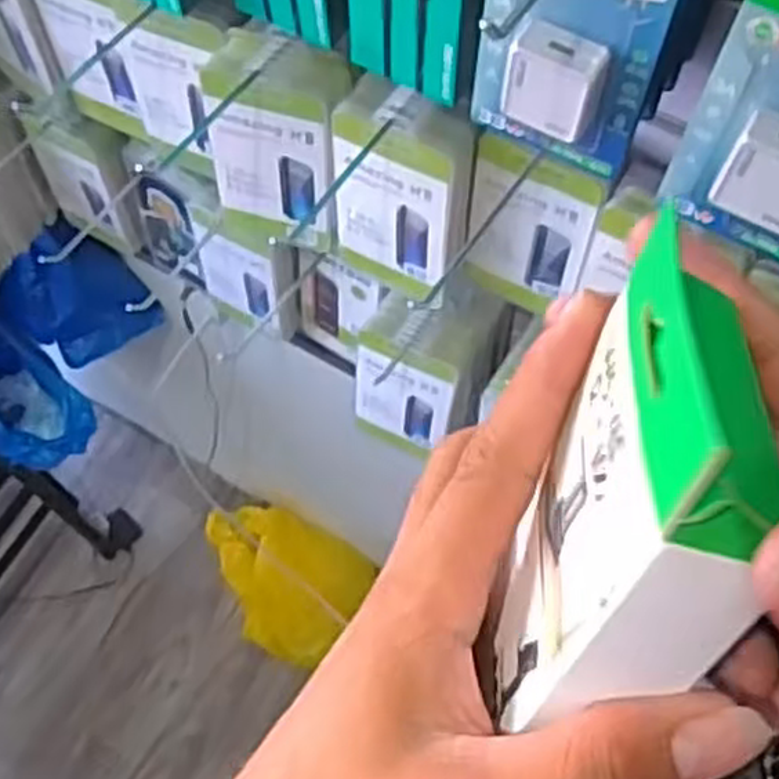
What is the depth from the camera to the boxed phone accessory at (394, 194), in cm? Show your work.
Edges: (403, 87), (403, 287)
Physical size across the view ≈ 14.0 cm
Apparent size = 287 - 87 = 200 px
Focal length ≈ 990 px
Depth = focal length × physical size / apparent size = 990 × 14.0 / 200 = 69.3 cm
